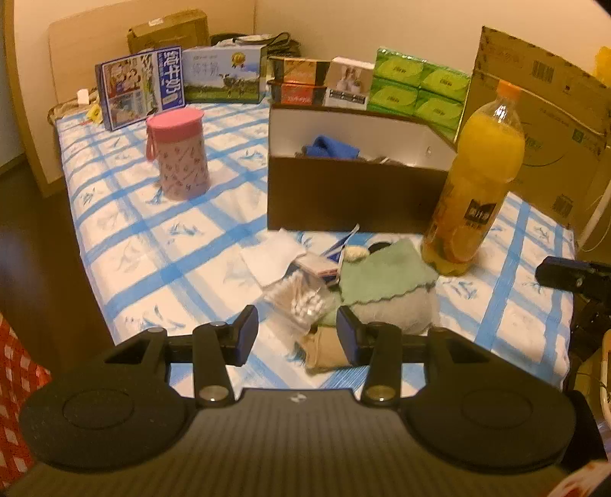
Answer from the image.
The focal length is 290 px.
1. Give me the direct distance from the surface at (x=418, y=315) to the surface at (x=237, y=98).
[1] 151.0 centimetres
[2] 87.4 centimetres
[2] 87.4 centimetres
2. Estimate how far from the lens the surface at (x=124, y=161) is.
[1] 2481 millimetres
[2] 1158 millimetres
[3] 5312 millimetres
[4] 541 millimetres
[4] 541 millimetres
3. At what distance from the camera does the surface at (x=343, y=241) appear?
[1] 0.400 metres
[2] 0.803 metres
[1] 0.400 metres
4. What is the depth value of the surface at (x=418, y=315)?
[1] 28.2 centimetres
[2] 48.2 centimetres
[1] 28.2 centimetres
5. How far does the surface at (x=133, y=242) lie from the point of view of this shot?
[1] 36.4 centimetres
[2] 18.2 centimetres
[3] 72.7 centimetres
[1] 36.4 centimetres
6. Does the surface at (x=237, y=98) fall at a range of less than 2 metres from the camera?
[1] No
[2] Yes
[2] Yes
